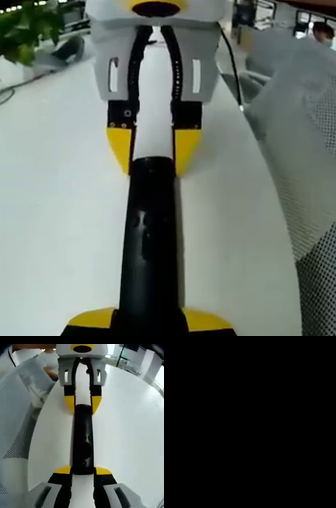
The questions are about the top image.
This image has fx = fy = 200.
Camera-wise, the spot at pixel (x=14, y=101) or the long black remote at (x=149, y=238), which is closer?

long black remote at (x=149, y=238)

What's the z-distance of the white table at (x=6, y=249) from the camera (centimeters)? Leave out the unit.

13.5

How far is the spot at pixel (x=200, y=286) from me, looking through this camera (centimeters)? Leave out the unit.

12.4

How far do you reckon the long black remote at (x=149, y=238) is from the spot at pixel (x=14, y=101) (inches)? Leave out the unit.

19.2

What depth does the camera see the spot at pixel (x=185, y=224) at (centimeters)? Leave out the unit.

15.9

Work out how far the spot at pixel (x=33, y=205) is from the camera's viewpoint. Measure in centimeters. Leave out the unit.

17.0

